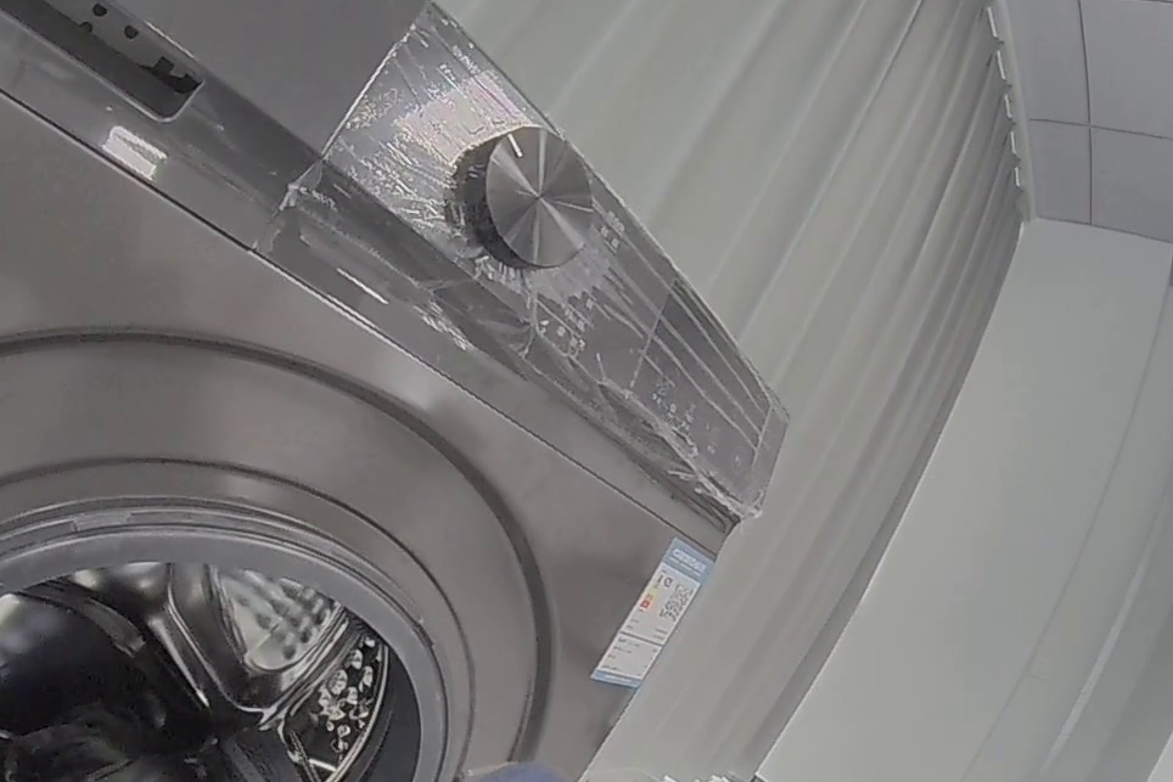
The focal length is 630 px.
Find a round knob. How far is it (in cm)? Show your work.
Position in the image: (526, 187)
Opposite edges: (505, 133), (558, 265)
Size in the image = sqrt((558 - 505)^2 + (265 - 133)^2) = 142 px
Actual size: about 5.8 cm
Distance = focal length * actual size / size in the image = 630 * 5.8 / 142 = 25.7 cm
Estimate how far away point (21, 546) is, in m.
0.184
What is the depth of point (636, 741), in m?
1.611
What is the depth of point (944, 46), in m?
1.455
